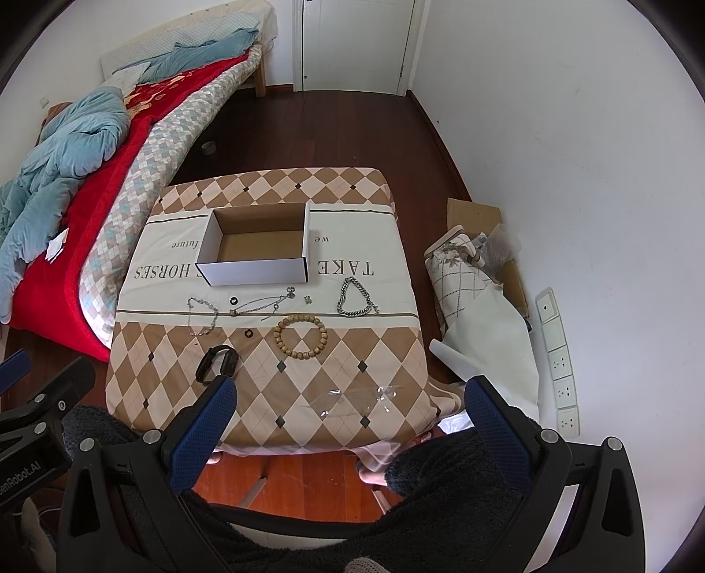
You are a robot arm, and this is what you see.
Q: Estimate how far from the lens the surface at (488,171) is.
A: about 95.6 cm
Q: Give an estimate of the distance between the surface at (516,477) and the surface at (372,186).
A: about 60.1 cm
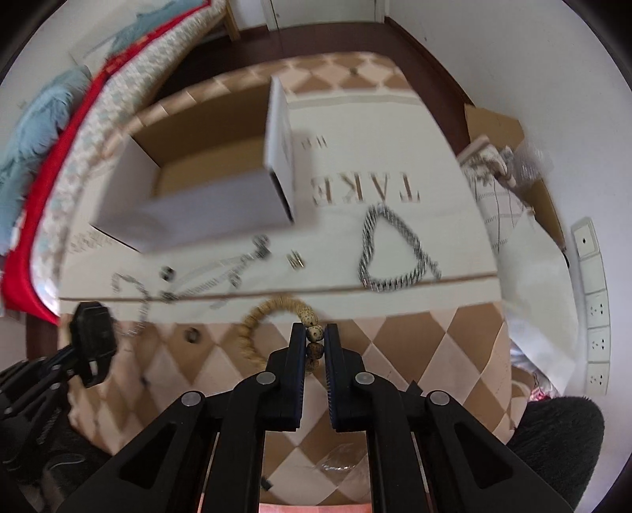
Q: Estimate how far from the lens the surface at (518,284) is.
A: about 38.6 cm
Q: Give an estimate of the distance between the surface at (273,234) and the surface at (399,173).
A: about 12.9 cm
